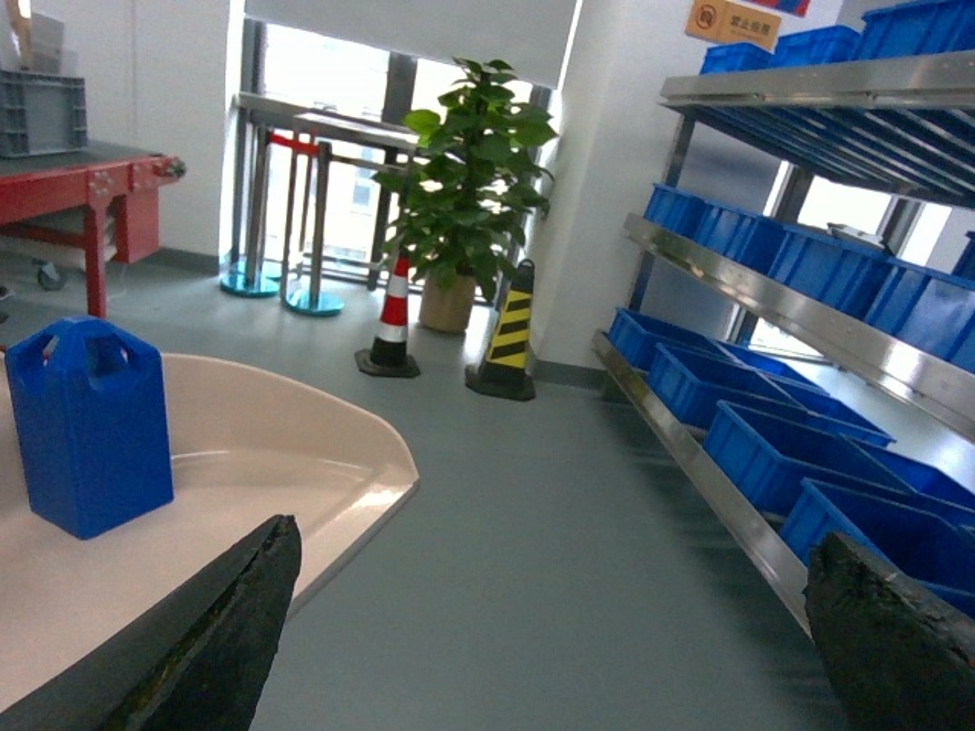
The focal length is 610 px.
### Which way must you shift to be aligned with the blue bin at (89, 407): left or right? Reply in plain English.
With the gripper as reference, the blue bin at (89, 407) sits to the left.

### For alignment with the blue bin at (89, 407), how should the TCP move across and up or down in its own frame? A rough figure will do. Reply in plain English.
Aligning the claw with the blue bin at (89, 407) in the end effector's frame takes 19 cm left and 7 cm down.

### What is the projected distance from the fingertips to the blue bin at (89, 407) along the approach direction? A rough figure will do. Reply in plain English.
In the pointing direction, the distance still to close between the jaws and the blue bin at (89, 407) is 14 cm.

